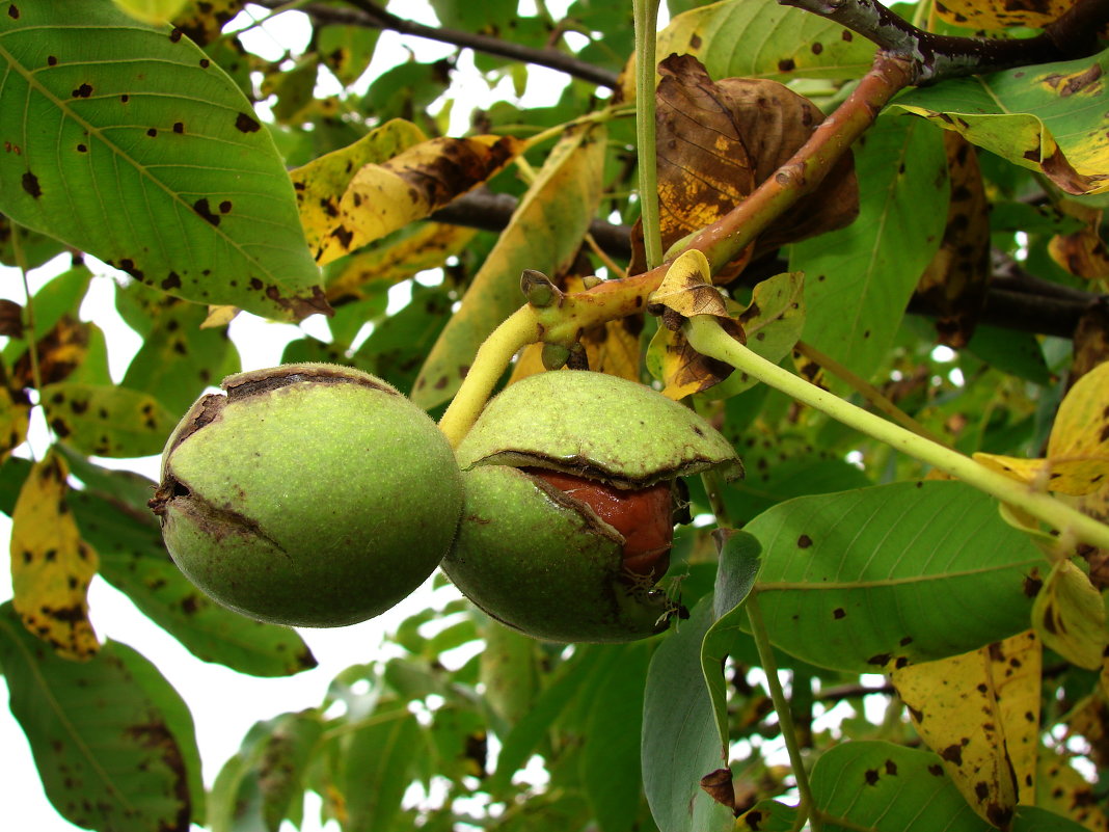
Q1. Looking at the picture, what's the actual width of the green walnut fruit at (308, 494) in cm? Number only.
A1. 4.6

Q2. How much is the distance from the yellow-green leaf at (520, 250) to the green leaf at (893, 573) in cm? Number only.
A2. 10.3

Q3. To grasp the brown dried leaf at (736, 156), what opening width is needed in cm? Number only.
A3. 4.2

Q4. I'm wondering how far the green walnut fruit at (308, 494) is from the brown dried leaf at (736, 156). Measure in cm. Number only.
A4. 10.7

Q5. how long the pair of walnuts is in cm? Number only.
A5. 8.9

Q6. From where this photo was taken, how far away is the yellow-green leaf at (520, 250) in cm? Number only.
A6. 32.6

